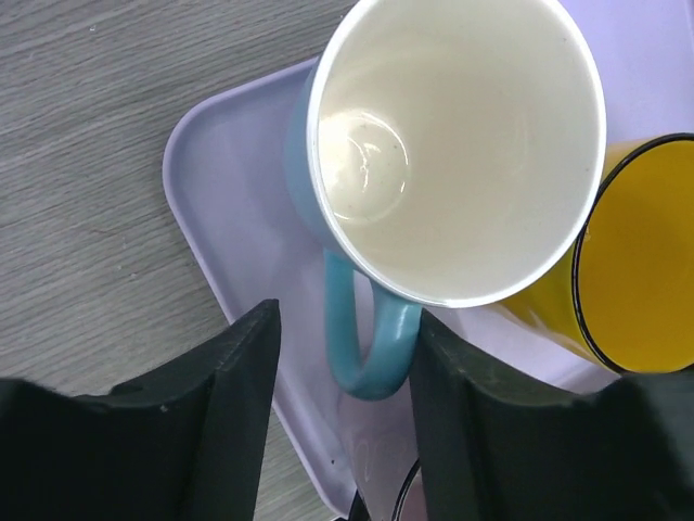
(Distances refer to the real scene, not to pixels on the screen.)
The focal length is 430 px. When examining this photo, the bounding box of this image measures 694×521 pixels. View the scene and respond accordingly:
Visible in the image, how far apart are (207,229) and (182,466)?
13.7cm

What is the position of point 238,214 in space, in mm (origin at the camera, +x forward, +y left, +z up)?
(190, 49, 22)

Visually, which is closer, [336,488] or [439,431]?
[439,431]

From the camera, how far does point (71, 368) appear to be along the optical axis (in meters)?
0.183

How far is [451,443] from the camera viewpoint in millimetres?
83

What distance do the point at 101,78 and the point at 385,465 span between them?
0.186m

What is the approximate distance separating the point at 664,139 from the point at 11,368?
264mm

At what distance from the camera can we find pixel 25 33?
6.41 inches

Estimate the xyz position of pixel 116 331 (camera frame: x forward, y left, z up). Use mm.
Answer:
(186, 102, -30)

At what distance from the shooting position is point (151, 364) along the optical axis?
0.191m

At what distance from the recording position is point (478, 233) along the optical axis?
137mm

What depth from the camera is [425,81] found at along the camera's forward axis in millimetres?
144

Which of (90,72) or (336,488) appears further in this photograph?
(336,488)

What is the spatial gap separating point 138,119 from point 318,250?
0.312 ft

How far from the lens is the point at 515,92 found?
126mm

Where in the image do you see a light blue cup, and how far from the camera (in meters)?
(455, 142), 0.156 meters

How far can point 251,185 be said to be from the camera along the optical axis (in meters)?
0.190

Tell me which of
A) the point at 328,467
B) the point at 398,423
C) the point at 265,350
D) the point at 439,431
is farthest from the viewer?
the point at 328,467
